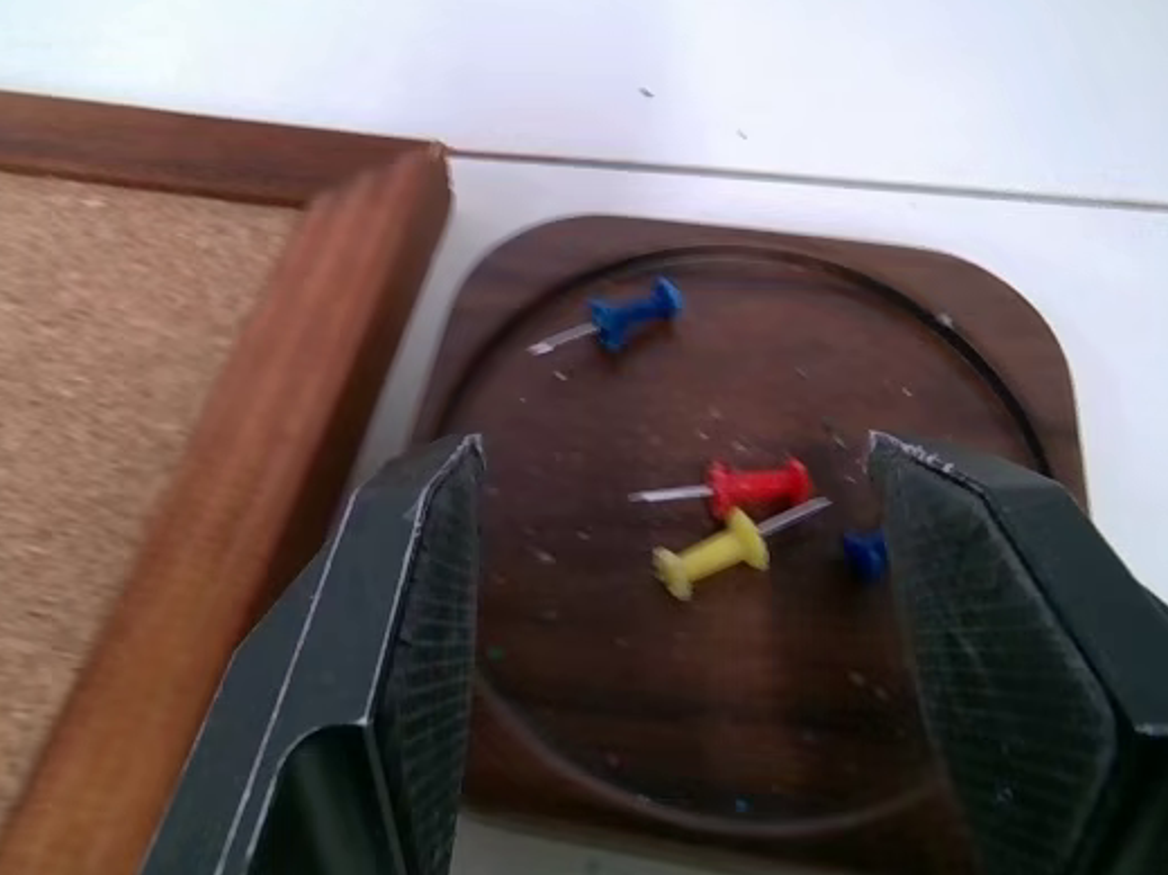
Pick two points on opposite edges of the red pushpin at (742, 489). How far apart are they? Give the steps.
Actual span ≈ 2.6 cm
Opposite edges: (628, 496), (813, 486)
Span in the image = √((813 - 628)² + (496 - 486)²) = 185 px
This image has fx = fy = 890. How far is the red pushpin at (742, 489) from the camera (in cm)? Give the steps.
Distance from the camera = focal length · actual span / span in the image = 890 · 2.6 / 185 = 12.5 cm
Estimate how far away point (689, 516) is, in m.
0.124
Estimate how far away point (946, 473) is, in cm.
8.2
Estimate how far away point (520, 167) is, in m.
0.173
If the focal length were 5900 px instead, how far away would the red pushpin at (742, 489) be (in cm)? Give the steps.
Distance from the camera = focal length · actual span / span in the image = 5900 · 2.6 / 185 = 82.9 cm
